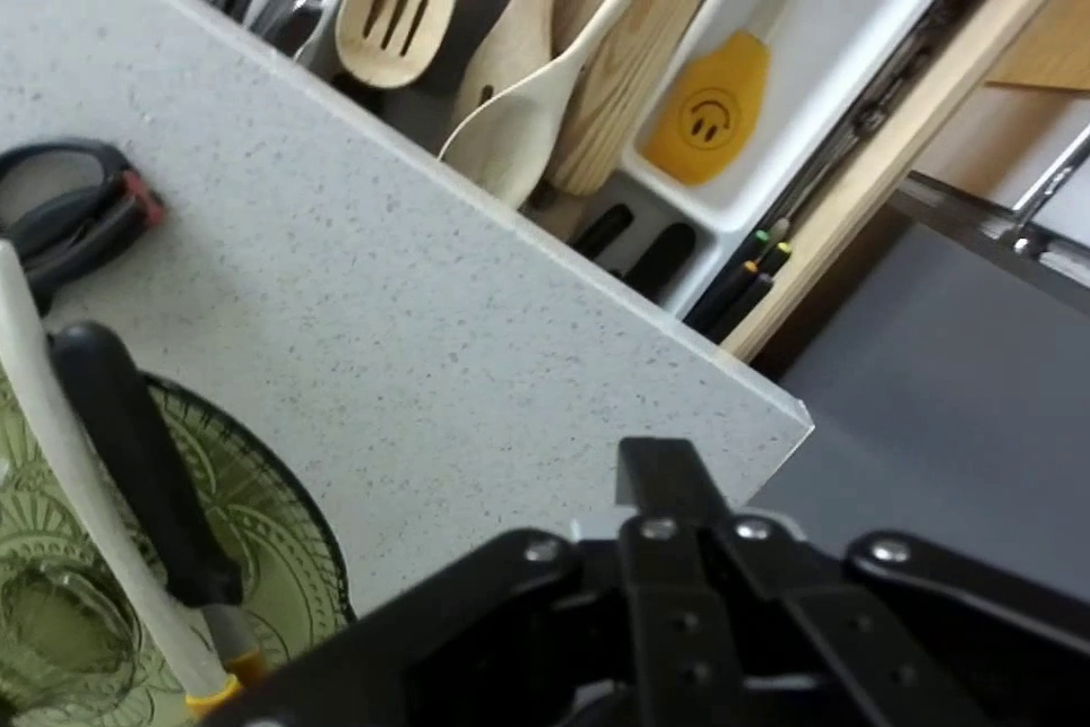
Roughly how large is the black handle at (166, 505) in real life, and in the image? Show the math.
Actual size ≈ 13.2 cm
Endpoints: (73, 326), (217, 603)
Size in pixels = sqrt((217 - 73)^2 + (603 - 326)^2) = 312 px
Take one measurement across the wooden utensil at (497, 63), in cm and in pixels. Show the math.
Actual size ≈ 3.2 cm
Endpoints: (476, 49), (521, 79)
Size in pixels = sqrt((521 - 476)^2 + (79 - 49)^2) = 54 px
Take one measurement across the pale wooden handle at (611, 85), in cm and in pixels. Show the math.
Actual size ≈ 3.9 cm
Endpoints: (586, 72), (646, 103)
Size in pixels = sqrt((646 - 586)^2 + (103 - 72)^2) = 68 px
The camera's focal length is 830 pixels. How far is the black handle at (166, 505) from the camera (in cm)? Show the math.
Distance from the camera = focal length * actual size / size in pixels = 830 * 13.2 / 312 = 35.1 cm
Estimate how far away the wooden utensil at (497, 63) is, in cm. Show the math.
Distance from the camera = focal length * actual size / size in pixels = 830 * 3.2 / 54 = 49.2 cm
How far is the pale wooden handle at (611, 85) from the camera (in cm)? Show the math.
Distance from the camera = focal length * actual size / size in pixels = 830 * 3.9 / 68 = 47.6 cm
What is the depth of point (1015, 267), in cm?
40.8
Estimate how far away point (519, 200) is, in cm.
47.5
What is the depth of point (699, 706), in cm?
8.3
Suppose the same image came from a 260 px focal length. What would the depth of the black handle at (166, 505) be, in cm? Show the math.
Distance from the camera = focal length * actual size / size in pixels = 260 * 13.2 / 312 = 11.0 cm
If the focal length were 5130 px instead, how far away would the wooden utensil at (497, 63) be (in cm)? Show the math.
Distance from the camera = focal length * actual size / size in pixels = 5130 * 3.2 / 54 = 304.0 cm
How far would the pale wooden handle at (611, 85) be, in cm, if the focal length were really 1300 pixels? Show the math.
Distance from the camera = focal length * actual size / size in pixels = 1300 * 3.9 / 68 = 74.6 cm
